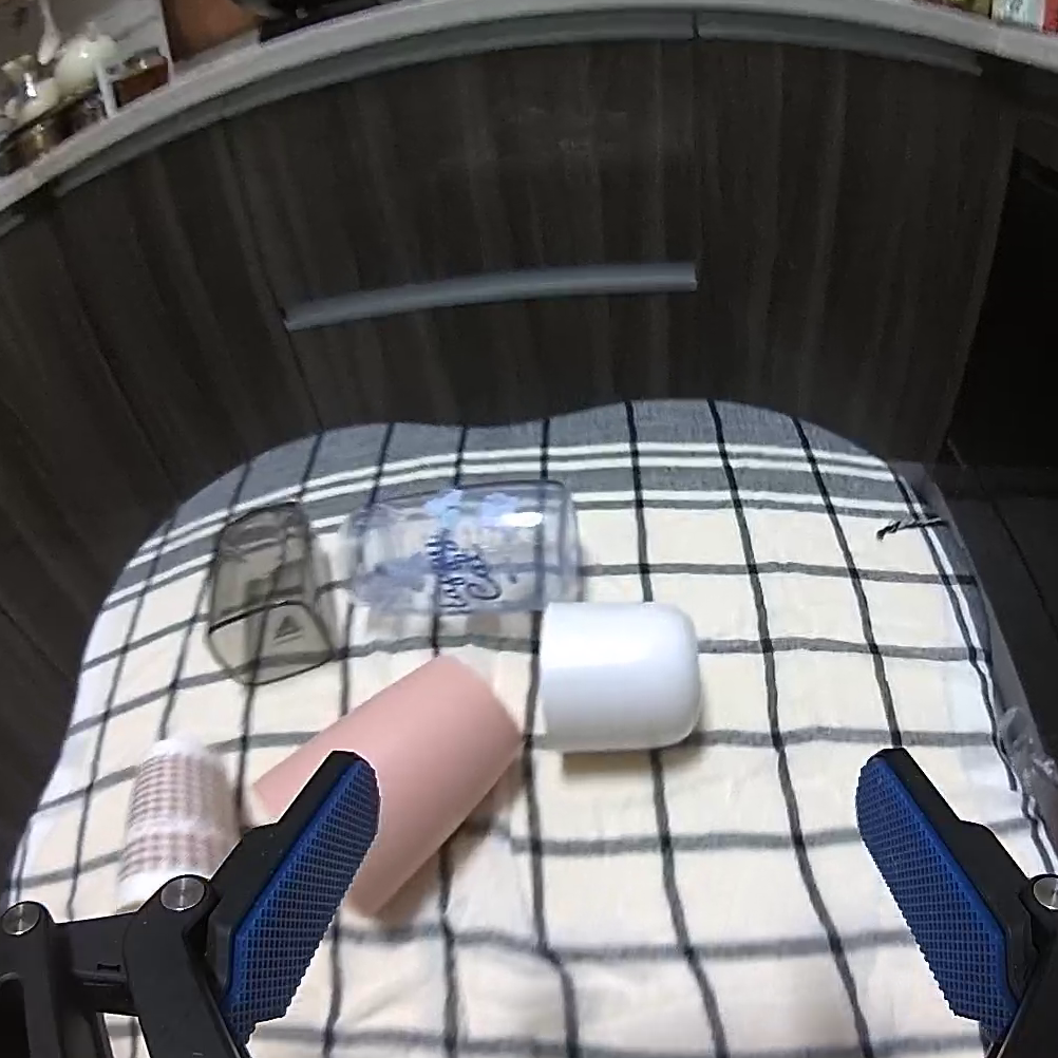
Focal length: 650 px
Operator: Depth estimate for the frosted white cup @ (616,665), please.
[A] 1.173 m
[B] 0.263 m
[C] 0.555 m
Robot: [B] 0.263 m
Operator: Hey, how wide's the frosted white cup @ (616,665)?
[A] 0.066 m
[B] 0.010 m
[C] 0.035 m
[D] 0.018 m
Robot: [A] 0.066 m
